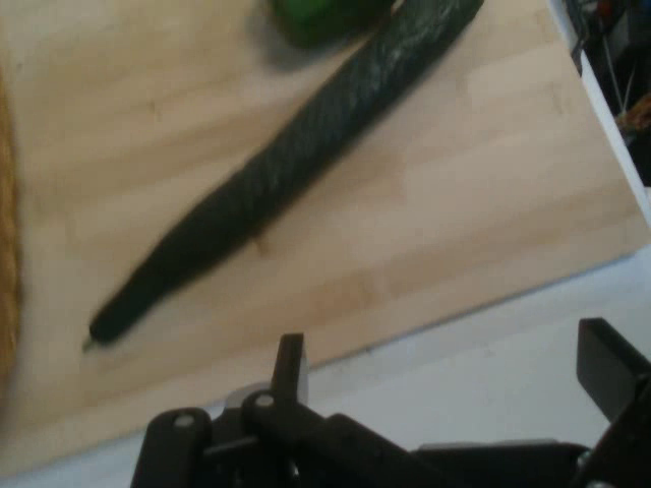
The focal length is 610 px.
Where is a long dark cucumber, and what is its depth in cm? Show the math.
Location: (286, 162)
Opposite edges: (261, 151), (300, 191)
Span in the image = sqrt((300 - 261)^2 + (191 - 151)^2) = 56 px
True span: about 3.3 cm
Depth = focal length * true span / span in the image = 610 * 3.3 / 56 = 35.9 cm
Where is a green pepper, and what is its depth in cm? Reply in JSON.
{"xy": [314, 15], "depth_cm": 35.9}
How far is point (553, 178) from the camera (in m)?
0.374
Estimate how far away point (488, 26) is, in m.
0.394
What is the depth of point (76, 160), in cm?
38.9
